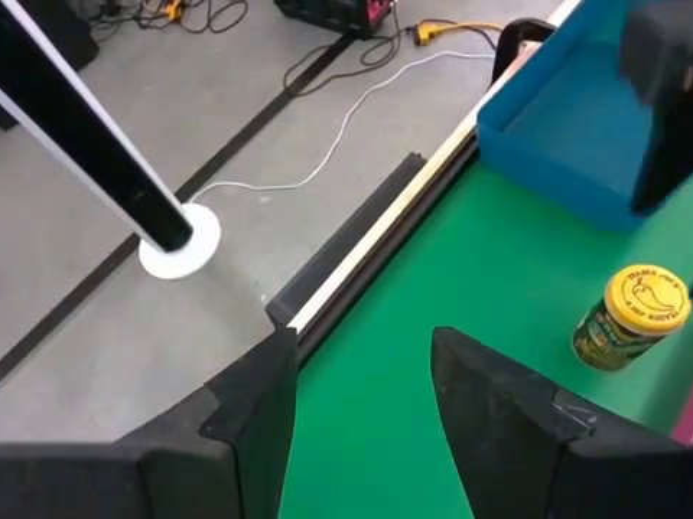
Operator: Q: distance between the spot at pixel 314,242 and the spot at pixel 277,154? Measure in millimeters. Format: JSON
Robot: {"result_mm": 422}
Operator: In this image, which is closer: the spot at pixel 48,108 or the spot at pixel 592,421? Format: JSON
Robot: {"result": "spot at pixel 592,421"}
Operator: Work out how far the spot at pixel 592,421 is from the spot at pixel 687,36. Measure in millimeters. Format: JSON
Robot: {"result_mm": 178}
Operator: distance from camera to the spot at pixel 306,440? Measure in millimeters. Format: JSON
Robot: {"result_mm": 416}
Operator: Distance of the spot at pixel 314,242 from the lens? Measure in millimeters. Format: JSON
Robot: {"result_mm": 1537}
